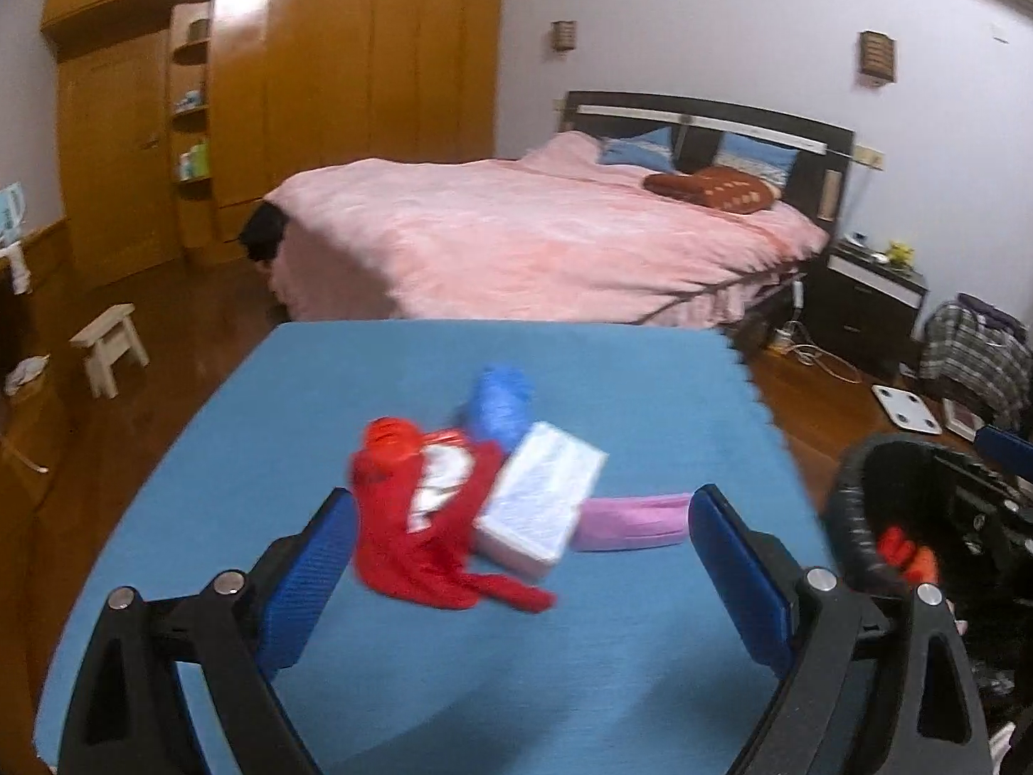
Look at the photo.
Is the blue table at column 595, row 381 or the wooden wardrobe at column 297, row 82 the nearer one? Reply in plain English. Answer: Looking at the blue table at column 595, row 381 and the wooden wardrobe at column 297, row 82, the camera sits closer to the blue table.
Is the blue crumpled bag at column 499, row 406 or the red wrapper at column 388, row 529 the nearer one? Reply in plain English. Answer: Looking at the blue crumpled bag at column 499, row 406 and the red wrapper at column 388, row 529, the camera sits closer to the red wrapper.
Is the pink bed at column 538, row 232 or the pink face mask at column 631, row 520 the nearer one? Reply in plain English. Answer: Looking at the pink bed at column 538, row 232 and the pink face mask at column 631, row 520, the camera sits closer to the pink face mask.
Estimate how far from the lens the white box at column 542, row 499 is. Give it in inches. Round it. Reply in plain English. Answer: The distance between the lens and the white box at column 542, row 499 is 10 in.
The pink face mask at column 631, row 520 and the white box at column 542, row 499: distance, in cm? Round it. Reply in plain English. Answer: Taking depth into account, the pink face mask at column 631, row 520 and the white box at column 542, row 499 are 6 cm apart.
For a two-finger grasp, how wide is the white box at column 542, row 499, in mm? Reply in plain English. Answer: The white box at column 542, row 499 measures 57 mm across.
